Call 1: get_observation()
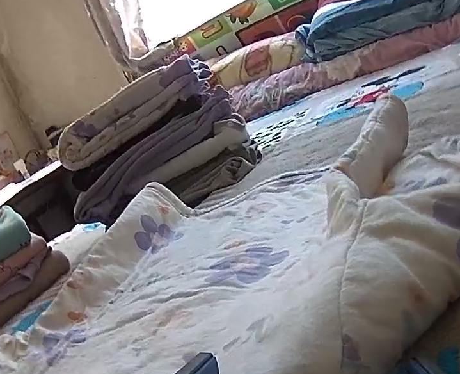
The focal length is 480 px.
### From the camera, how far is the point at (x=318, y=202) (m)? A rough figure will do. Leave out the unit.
0.4

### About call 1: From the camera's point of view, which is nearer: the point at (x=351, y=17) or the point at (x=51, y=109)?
point at (x=351, y=17)

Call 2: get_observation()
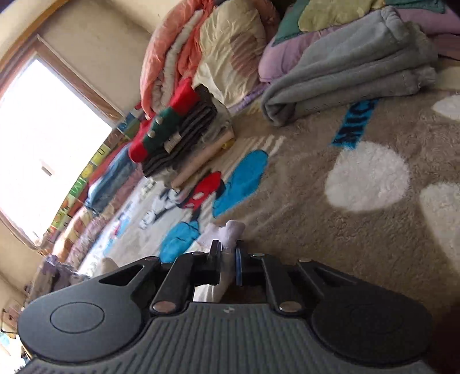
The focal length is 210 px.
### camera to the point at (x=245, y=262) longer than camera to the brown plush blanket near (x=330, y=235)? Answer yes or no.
no

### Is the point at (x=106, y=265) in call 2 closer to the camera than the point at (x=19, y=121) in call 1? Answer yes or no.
yes

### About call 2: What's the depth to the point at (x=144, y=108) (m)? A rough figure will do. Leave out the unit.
0.8

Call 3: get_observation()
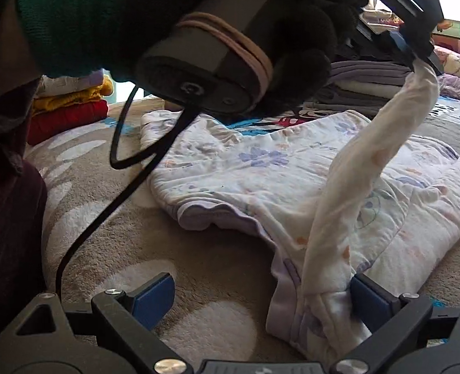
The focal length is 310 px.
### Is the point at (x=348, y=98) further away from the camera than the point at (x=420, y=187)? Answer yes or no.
yes

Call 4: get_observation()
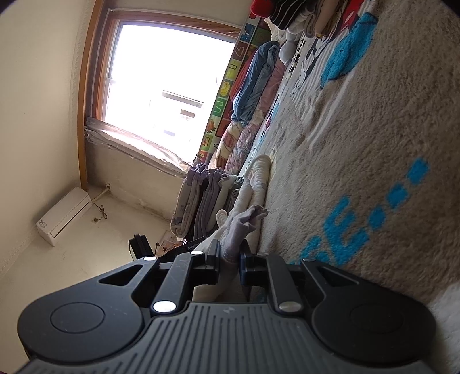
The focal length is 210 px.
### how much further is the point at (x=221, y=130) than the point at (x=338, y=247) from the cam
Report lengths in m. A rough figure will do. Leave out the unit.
1.7

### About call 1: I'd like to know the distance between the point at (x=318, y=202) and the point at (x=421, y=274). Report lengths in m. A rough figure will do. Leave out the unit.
0.2

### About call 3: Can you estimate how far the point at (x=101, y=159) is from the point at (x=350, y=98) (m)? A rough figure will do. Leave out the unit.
0.5

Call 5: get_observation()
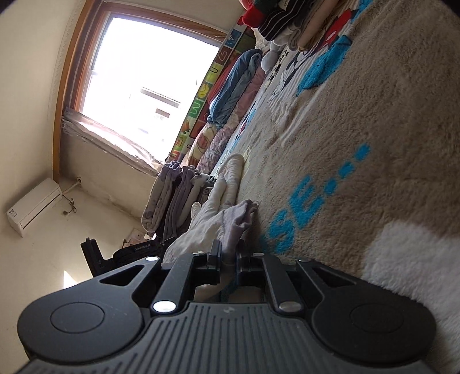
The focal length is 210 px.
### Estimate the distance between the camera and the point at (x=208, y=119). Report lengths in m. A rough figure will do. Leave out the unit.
1.5

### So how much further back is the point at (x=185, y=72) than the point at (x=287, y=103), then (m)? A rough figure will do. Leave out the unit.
1.4

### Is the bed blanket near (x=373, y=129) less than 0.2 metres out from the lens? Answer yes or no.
yes

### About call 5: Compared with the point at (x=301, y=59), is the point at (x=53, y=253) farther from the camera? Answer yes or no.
yes

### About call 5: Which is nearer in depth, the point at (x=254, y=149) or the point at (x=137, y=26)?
point at (x=254, y=149)

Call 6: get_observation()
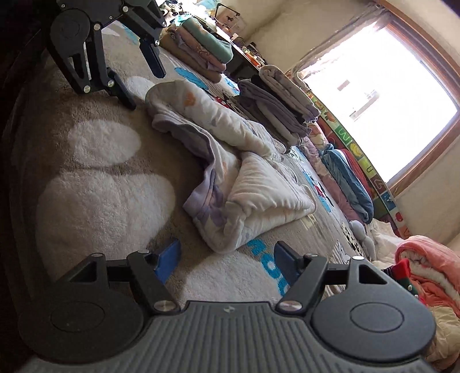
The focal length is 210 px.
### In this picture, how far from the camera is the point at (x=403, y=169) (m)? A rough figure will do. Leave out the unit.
1.4

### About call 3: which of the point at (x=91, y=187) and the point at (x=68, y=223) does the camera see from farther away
point at (x=91, y=187)

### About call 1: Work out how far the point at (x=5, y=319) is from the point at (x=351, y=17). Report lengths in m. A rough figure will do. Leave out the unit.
1.1

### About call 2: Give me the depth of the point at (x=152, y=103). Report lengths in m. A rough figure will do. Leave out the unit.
0.8

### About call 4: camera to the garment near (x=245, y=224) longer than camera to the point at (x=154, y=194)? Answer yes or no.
no

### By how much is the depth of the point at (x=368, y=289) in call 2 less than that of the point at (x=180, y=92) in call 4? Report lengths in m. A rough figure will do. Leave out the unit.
1.8

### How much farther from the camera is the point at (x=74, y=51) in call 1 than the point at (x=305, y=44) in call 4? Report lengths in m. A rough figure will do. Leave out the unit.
1.8

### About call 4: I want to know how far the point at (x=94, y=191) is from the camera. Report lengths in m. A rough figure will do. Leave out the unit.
2.6

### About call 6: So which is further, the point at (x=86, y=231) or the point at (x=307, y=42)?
point at (x=307, y=42)

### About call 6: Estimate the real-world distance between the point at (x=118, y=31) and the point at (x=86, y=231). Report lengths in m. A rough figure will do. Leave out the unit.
0.5

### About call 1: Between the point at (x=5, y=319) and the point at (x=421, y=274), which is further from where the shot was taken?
point at (x=5, y=319)

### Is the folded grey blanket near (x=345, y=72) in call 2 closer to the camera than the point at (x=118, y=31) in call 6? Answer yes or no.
yes

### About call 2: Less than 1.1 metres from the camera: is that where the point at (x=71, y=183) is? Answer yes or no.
no

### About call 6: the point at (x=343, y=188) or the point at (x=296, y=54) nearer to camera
point at (x=343, y=188)

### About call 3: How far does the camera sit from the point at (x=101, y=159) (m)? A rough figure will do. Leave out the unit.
0.4

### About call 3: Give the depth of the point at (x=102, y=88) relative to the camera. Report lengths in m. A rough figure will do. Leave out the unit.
0.6

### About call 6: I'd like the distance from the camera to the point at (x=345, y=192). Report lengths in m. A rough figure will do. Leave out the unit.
1.2

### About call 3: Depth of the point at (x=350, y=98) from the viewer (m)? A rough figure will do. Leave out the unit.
0.6

